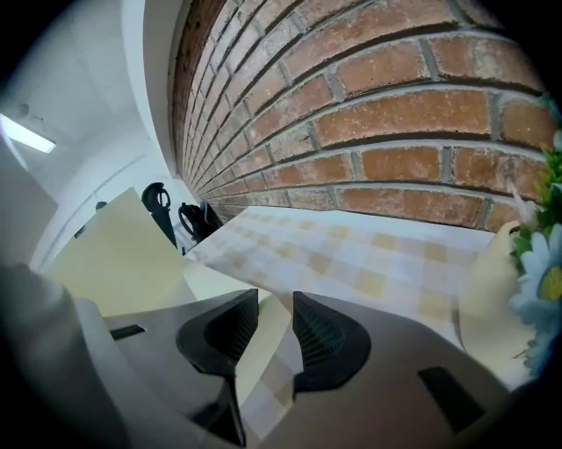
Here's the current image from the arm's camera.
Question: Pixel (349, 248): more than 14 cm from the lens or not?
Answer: yes

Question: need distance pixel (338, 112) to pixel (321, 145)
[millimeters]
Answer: ~58 mm

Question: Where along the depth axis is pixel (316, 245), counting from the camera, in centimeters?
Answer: ~21.6 cm

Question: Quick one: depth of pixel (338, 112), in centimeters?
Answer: ~14.3 cm

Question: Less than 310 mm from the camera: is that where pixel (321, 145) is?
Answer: yes

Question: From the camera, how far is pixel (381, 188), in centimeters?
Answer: ~16.7 cm

